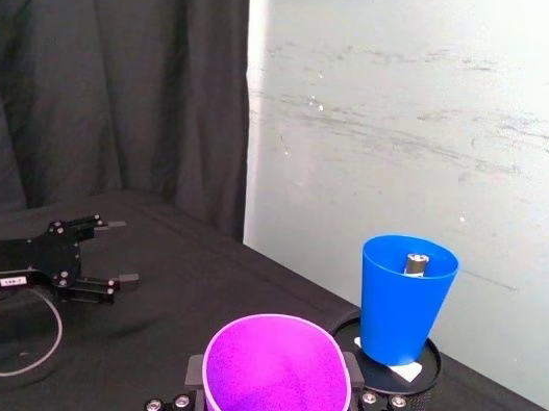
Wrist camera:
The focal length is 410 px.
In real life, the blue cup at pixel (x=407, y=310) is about 9.6 cm long.
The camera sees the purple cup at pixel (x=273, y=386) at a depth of 16.8 cm.
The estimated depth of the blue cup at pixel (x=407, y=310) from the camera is 26.8 cm.
